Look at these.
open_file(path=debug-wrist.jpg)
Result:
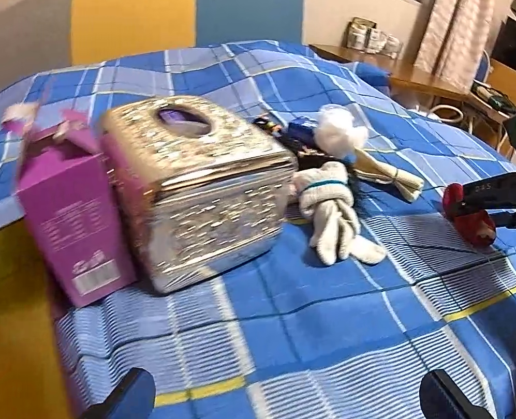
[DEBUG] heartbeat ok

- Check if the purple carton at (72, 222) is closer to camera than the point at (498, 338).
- Yes
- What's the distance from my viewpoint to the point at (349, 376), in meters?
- Roughly 0.189m
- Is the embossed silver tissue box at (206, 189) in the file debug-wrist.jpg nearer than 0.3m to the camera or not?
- Yes
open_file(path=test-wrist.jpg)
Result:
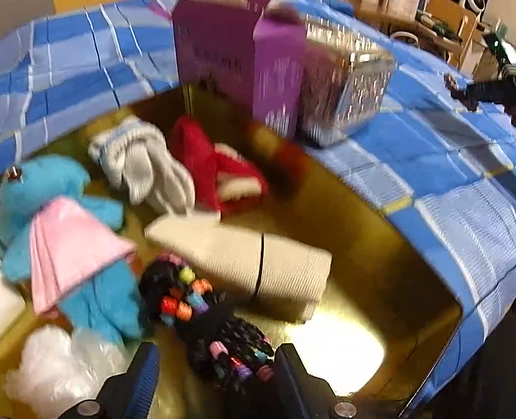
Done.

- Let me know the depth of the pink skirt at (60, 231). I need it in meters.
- Roughly 0.152m
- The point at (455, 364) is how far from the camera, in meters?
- Roughly 0.178m
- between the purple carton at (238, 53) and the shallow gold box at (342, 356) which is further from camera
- The purple carton
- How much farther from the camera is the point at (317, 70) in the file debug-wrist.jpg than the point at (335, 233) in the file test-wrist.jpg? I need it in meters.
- 0.504m
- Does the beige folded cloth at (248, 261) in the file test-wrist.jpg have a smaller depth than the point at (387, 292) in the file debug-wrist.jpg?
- Yes
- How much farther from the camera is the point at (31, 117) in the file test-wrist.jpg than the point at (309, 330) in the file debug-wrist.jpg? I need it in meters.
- 0.098m
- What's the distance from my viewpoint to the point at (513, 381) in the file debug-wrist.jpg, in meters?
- Roughly 0.182m
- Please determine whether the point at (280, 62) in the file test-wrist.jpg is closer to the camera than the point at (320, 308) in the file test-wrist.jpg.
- No
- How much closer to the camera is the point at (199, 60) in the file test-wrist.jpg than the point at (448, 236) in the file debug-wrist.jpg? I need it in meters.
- 0.107m
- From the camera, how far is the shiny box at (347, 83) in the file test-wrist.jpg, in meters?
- Roughly 0.236m
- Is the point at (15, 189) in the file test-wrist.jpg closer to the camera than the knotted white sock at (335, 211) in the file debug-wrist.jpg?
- Yes
